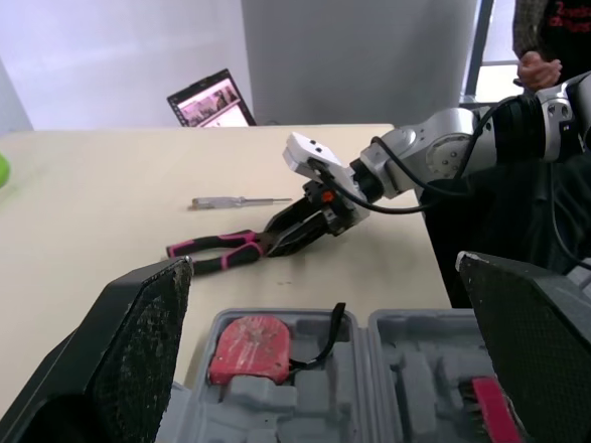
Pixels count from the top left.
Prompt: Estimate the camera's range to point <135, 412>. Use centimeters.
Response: 6.7

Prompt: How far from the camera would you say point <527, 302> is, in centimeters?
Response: 7.5

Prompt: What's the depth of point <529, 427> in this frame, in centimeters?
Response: 7.5

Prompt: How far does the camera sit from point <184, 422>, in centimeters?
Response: 25.3

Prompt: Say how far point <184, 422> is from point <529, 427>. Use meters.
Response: 0.231

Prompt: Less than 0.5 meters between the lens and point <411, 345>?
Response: yep

